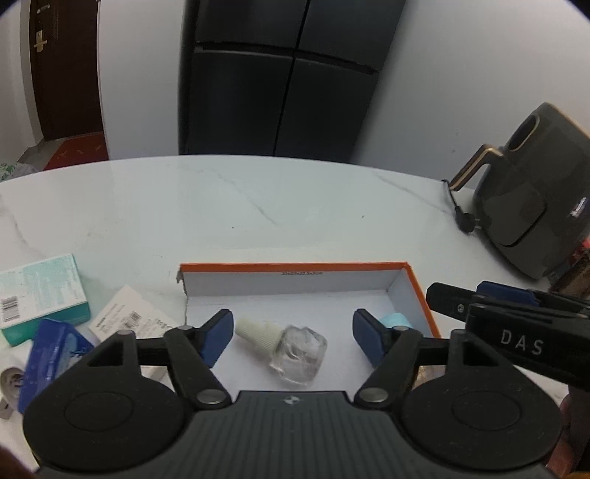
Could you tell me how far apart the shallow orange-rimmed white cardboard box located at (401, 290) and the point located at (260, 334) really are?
15.9 cm.
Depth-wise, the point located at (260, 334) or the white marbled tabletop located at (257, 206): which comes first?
The point located at (260, 334).
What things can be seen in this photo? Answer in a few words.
Black gripper, open white box, clear bottle-like item, small cartons, dark appliance, marbled table, dark cabinet, door.
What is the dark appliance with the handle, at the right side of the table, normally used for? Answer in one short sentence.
It looks like an air fryer, which is normally used for cooking food with hot air.
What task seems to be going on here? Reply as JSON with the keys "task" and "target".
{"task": "picking up or placing small items in an open box", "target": "the small clear item with a pale top"}
